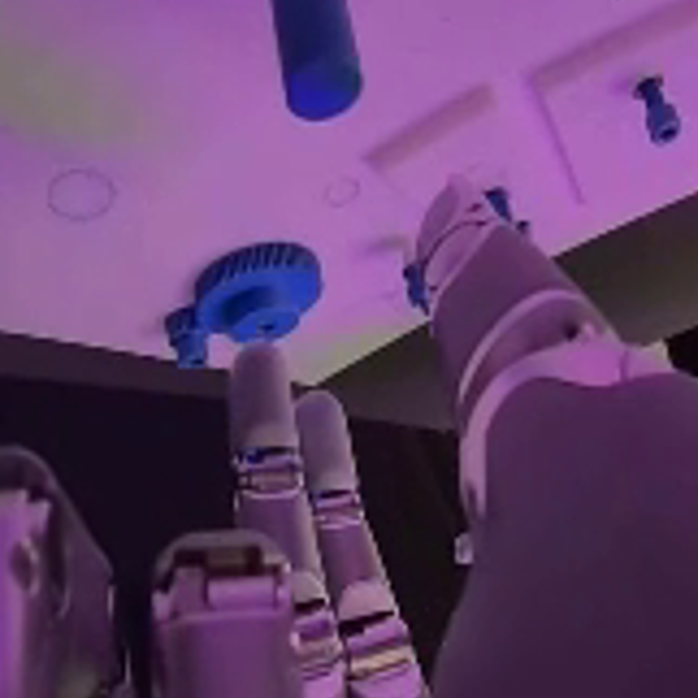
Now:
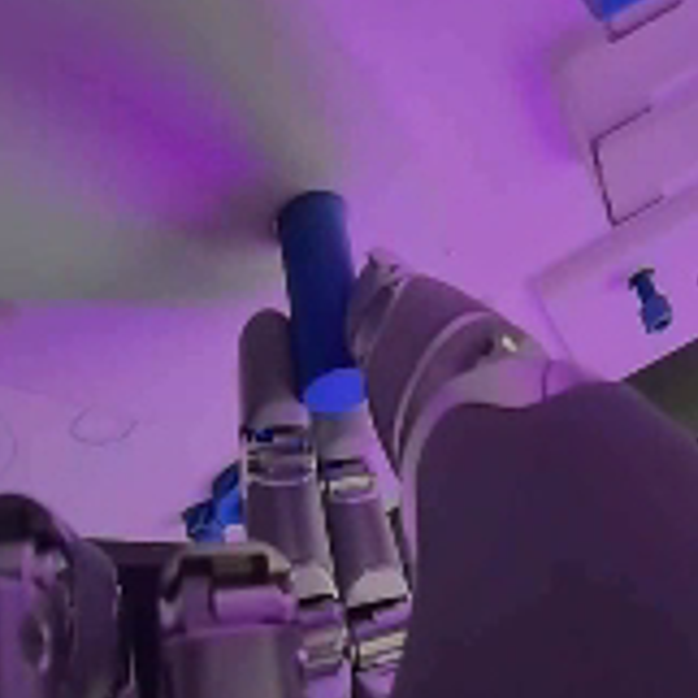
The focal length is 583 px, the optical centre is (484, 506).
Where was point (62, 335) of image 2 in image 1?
[43, 76]
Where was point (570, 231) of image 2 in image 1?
[576, 18]
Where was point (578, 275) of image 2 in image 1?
[583, 71]
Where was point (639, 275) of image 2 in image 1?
[647, 82]
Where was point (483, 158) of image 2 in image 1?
out of view
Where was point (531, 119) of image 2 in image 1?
out of view
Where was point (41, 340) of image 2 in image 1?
[21, 80]
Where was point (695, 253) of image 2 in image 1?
out of view
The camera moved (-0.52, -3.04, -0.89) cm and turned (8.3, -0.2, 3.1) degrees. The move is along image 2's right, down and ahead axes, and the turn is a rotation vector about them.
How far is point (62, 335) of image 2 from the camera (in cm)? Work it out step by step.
In image 1: (43, 76)
Lens distortion: too large to triangulate
Depth by eye ≈ 13.3 cm
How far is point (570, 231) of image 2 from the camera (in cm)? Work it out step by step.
In image 1: (576, 18)
Lens distortion: too large to triangulate
Depth by eye ≈ 19.6 cm
